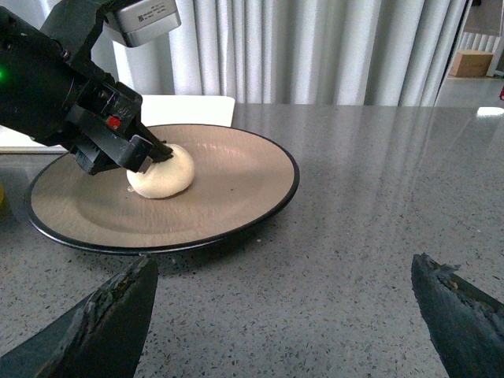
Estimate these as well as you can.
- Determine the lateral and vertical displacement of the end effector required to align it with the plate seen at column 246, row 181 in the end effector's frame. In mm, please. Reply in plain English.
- The sideways and vertical offset from the gripper's axis to the plate seen at column 246, row 181 is 15 millimetres left and 74 millimetres down.
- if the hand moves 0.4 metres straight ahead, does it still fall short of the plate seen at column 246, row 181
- nope
